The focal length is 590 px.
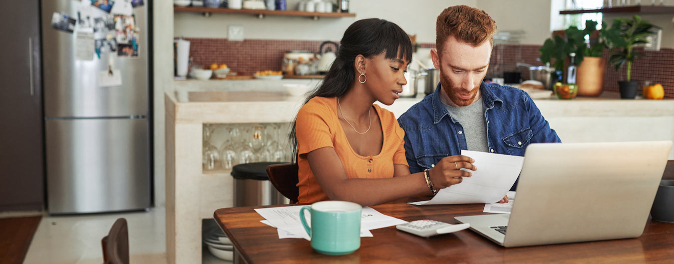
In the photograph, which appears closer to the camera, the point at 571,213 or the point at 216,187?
the point at 571,213

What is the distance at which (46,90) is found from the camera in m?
3.85

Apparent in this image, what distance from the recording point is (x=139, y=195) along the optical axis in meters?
4.12

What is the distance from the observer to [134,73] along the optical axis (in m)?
3.96

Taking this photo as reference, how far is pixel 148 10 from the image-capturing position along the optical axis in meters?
4.12

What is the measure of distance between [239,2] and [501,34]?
2.15 m

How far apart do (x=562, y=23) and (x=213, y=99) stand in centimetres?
297

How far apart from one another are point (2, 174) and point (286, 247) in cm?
366

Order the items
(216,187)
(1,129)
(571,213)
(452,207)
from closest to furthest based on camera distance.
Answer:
(571,213) < (452,207) < (216,187) < (1,129)

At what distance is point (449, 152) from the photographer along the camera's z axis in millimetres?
1759

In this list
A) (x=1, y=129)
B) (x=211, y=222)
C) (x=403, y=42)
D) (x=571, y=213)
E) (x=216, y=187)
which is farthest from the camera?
(x=1, y=129)

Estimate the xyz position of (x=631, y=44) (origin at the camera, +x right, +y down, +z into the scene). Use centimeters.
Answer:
(161, -48, 322)

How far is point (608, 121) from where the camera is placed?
291 cm

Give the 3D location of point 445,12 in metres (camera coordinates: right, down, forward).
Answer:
(0.30, -0.34, 1.65)

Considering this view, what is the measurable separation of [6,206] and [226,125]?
2.27 m

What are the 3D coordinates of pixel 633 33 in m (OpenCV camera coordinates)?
(1.61, -0.54, 3.20)

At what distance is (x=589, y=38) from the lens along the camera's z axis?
386 centimetres

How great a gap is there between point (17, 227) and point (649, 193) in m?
3.70

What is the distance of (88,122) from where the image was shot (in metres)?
3.93

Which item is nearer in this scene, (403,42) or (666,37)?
(403,42)

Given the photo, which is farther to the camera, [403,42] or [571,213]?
[403,42]

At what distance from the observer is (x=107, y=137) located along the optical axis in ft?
13.1

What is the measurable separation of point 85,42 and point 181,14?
1.13 meters
